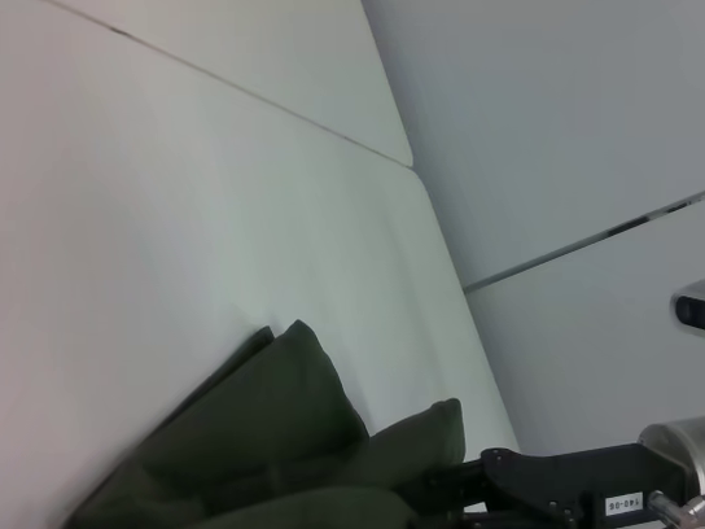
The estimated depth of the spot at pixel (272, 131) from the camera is 23 inches.
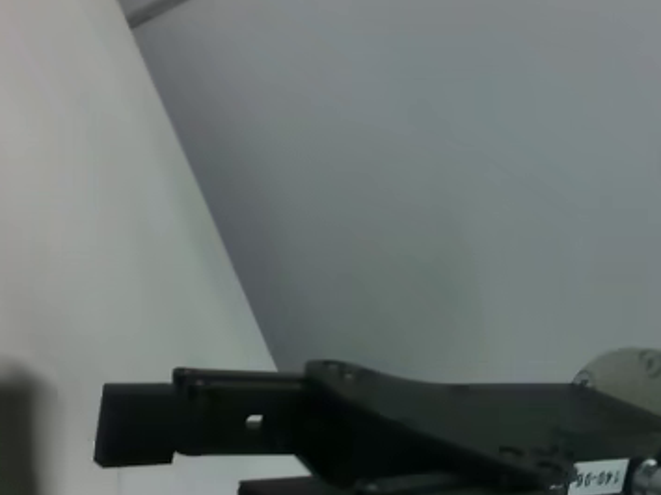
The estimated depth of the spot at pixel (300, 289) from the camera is 26 inches.
